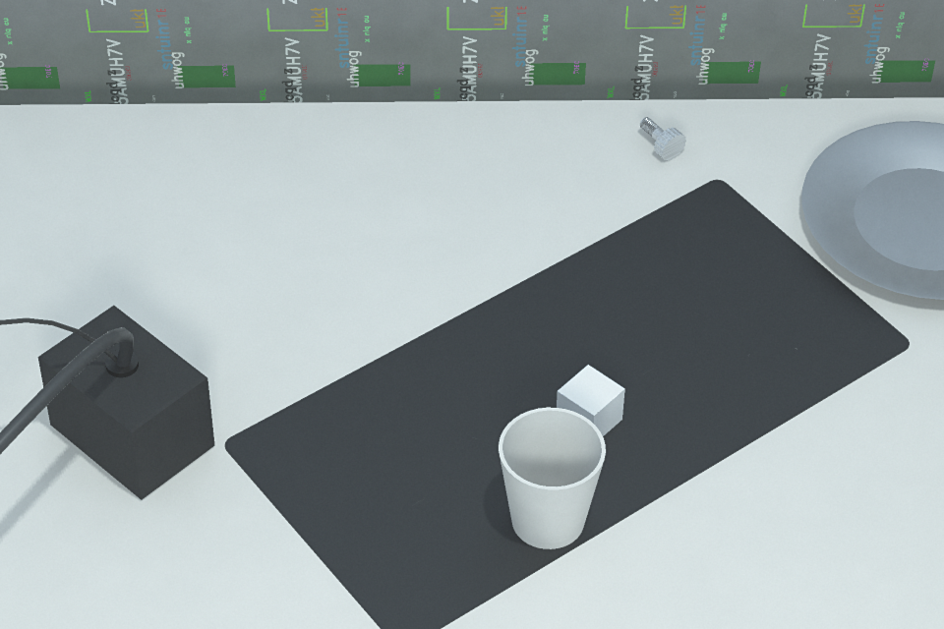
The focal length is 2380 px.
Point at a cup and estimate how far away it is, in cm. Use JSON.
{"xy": [551, 462], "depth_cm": 187.6}
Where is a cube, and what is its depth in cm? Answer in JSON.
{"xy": [593, 398], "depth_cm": 191.8}
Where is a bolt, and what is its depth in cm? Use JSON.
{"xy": [665, 139], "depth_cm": 214.9}
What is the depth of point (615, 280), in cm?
206.2
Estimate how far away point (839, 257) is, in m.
2.061
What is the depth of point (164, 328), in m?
2.019
